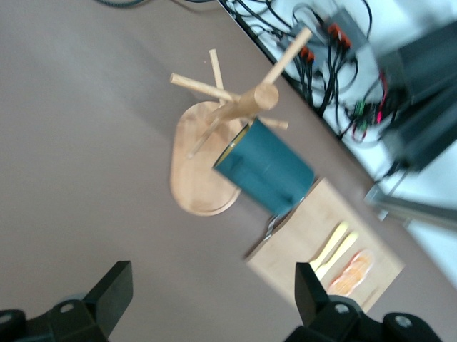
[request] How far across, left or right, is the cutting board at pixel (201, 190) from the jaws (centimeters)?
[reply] 4.8 centimeters left, more or less.
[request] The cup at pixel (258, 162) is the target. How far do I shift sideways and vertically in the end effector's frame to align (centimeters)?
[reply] The gripper should go 3.9 centimeters right and 6.3 centimeters up.
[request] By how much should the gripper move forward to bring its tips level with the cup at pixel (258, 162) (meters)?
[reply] Around 0.135 meters to go.
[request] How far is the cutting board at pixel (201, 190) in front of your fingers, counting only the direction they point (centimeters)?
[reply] Around 37.3 centimeters forward.
